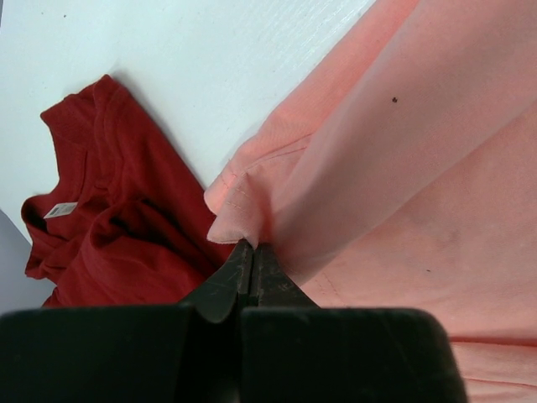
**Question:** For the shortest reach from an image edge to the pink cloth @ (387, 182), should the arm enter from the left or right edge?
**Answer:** Right.

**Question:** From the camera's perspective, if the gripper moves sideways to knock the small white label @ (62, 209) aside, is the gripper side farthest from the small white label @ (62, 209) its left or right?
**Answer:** Right.

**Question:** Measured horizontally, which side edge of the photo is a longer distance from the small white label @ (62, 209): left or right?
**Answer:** Right.

